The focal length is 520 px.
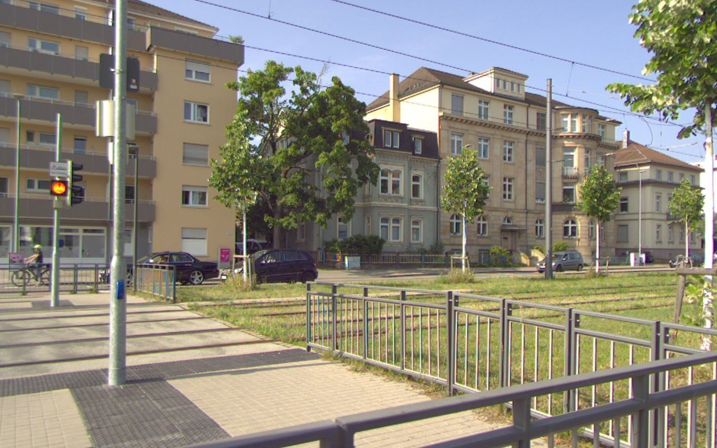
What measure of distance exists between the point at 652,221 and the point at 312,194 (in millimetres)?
51727

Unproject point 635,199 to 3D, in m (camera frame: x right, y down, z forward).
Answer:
(35.91, -3.03, 70.06)

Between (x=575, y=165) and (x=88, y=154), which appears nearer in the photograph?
(x=88, y=154)

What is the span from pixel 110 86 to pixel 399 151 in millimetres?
40466

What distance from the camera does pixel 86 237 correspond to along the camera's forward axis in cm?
3281

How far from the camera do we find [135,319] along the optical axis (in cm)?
1005

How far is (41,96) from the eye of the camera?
31357mm

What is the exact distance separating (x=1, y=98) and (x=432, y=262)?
104 feet

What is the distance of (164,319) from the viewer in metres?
10.2

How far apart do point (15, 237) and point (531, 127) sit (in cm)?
4744

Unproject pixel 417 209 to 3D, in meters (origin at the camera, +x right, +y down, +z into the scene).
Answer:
(5.26, -1.28, 47.88)

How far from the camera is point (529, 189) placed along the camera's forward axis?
56457mm

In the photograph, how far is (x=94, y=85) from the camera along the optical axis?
533 centimetres

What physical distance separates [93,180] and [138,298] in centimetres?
2286

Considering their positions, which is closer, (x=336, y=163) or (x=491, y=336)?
(x=491, y=336)

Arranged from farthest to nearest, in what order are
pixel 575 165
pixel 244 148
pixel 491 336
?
pixel 575 165, pixel 244 148, pixel 491 336

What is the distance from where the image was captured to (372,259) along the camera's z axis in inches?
1621

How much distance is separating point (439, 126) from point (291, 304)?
39.1 metres

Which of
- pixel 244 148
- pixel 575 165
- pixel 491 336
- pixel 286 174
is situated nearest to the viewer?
pixel 491 336

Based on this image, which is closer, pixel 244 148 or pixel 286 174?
pixel 244 148

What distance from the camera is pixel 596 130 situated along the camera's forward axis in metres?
63.7

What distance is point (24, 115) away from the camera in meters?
30.0

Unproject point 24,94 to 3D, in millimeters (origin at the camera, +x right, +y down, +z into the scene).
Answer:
(-20207, -7552, 30886)
